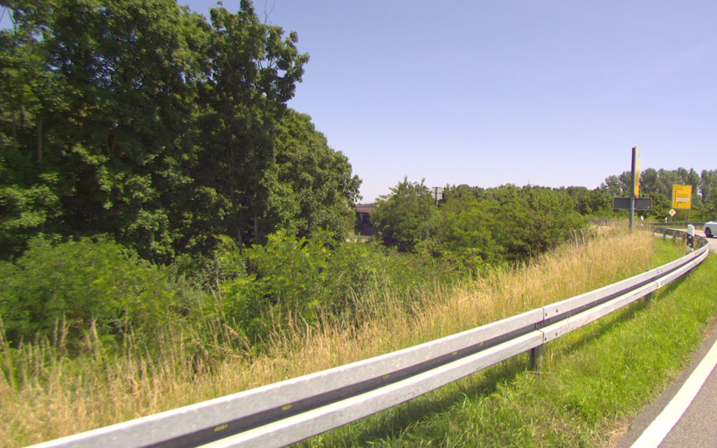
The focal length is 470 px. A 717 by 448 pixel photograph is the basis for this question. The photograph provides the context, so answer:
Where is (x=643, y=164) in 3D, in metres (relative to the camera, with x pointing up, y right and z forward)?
(2.59, 12.94, 20.84)

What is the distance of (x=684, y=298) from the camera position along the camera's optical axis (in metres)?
7.57

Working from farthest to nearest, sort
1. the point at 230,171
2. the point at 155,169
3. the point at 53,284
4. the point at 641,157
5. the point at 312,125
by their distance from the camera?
the point at 312,125 → the point at 230,171 → the point at 155,169 → the point at 641,157 → the point at 53,284

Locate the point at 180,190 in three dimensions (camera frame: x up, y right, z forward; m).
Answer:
(1.96, -10.82, 29.31)

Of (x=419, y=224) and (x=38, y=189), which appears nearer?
(x=38, y=189)

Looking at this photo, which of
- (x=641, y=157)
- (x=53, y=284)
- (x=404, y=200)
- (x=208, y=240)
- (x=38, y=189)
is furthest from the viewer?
(x=404, y=200)

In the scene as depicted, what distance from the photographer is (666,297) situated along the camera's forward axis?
8.00 metres

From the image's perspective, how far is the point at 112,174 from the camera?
24.4m

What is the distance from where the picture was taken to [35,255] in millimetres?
17044

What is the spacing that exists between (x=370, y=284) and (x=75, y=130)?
23.5 metres

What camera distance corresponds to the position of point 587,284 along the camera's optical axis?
8.96 meters

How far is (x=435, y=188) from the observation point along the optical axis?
241ft

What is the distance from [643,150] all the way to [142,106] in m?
24.3

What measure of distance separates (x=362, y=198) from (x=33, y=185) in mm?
38823

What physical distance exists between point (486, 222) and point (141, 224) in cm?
1815

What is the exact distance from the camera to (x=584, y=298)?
29.2 ft

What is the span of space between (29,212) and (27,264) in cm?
543

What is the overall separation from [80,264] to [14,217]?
209 inches

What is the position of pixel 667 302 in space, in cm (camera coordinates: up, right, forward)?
(-126, 518, 770)

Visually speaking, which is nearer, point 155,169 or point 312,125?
point 155,169

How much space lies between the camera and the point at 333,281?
8.35 meters

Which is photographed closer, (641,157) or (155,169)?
(641,157)

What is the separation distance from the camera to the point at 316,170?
104ft
